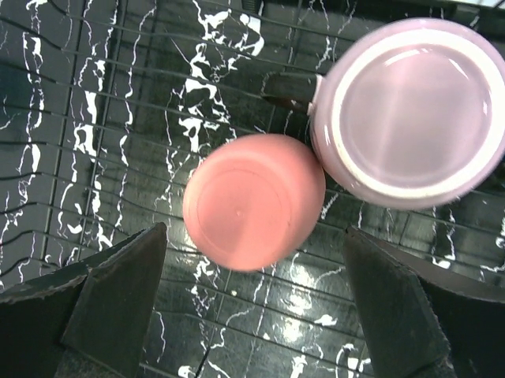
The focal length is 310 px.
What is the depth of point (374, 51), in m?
0.13
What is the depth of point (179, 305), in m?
0.28
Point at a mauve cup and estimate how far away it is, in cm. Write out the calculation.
Pixel: (407, 110)
Edges: (365, 36), (437, 204)
Span in pixels = √((437 - 365)² + (204 - 36)²) = 183 px
Actual span ≈ 7.9 cm
Depth = focal length × actual span / span in pixels = 310 × 7.9 / 183 = 13.4 cm
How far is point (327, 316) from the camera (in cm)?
26.2
